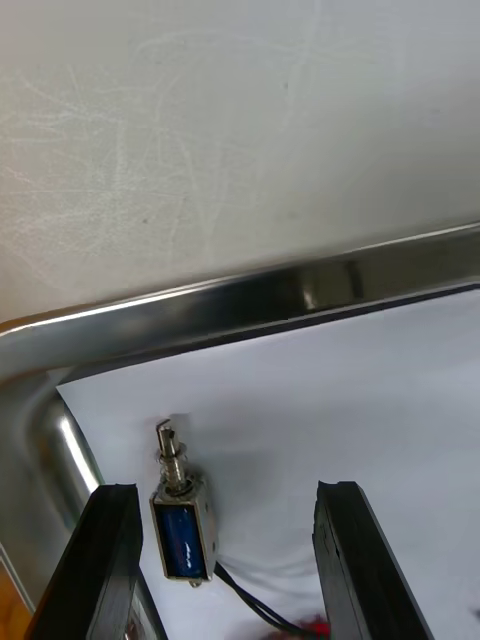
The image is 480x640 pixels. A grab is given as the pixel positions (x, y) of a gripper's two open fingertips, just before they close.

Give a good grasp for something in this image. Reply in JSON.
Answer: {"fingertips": [[122, 500], [243, 486]]}

